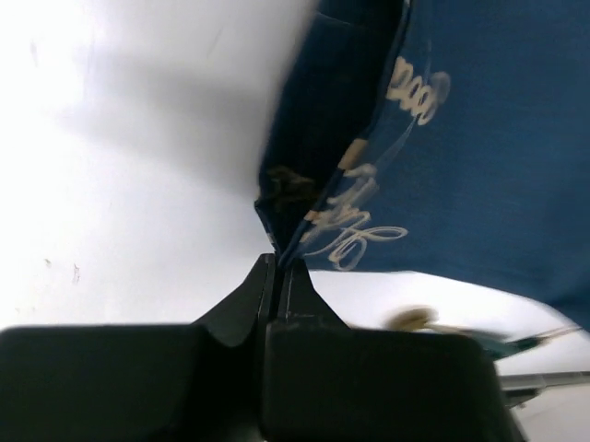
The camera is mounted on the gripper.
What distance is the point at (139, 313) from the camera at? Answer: Approx. 20.4cm
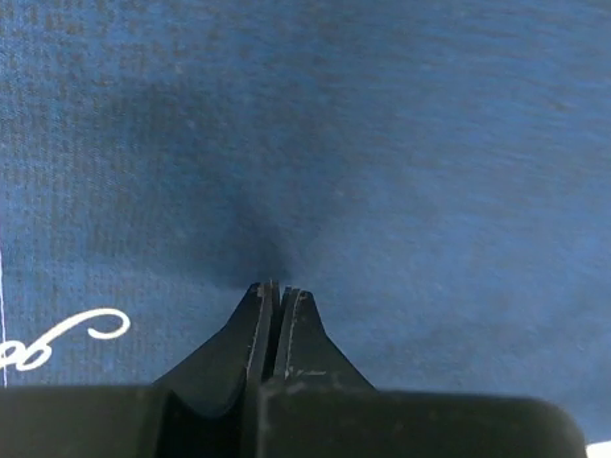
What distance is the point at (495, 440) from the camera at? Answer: Approx. 3.1cm
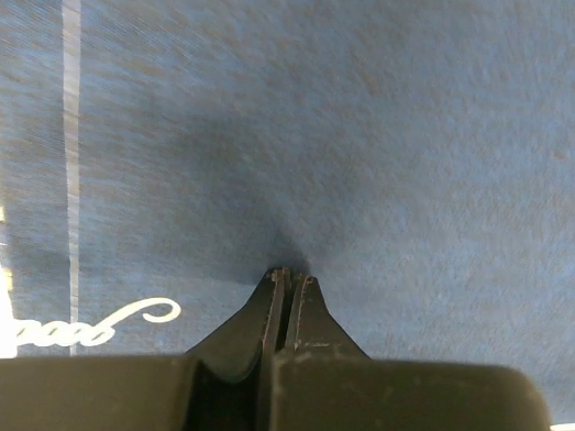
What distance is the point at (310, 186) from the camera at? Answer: Approx. 12.9cm
